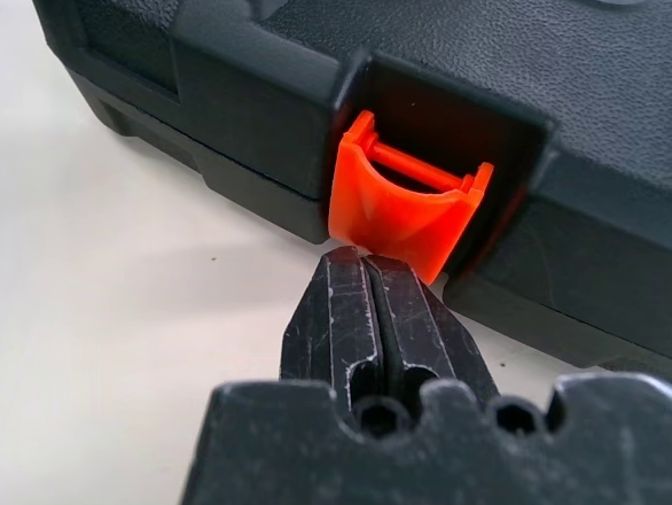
1. What is the depth value of pixel column 665, row 279?
Around 7.3 centimetres.
2. Find the orange latch and give the pixel.
column 408, row 208
